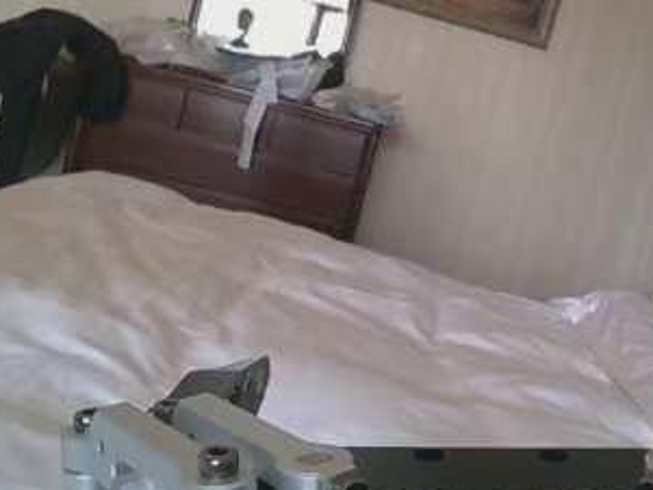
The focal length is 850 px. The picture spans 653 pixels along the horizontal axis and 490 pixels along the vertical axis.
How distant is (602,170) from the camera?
3.73 metres

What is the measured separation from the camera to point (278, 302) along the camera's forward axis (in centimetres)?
122.6

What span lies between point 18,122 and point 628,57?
99.49 inches

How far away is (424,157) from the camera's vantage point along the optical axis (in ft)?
12.46

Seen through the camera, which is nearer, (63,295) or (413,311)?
(63,295)

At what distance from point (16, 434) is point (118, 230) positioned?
0.82 meters

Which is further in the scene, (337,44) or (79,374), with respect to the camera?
(337,44)

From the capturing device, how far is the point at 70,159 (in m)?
3.44

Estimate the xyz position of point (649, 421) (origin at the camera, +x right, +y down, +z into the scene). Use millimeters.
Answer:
(391, 214, 1002)

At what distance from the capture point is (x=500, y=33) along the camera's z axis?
368.1 centimetres

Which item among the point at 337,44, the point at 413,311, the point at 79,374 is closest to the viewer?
the point at 79,374

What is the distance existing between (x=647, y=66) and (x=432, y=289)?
2533 millimetres

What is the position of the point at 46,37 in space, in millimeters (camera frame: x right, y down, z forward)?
(-989, -745, 3107)

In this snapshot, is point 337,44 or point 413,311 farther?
point 337,44

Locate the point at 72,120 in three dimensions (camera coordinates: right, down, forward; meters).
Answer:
(-0.975, -0.492, 3.404)

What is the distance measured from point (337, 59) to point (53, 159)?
1.22m

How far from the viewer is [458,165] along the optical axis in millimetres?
3791

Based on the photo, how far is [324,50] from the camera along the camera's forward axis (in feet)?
12.22

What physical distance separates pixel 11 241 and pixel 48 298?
0.29 meters

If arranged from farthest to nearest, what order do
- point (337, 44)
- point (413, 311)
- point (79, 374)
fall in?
point (337, 44), point (413, 311), point (79, 374)

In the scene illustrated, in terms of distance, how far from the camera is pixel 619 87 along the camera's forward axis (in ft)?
12.05

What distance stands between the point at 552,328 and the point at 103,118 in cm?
229.7

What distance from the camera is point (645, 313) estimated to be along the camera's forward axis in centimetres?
151.1
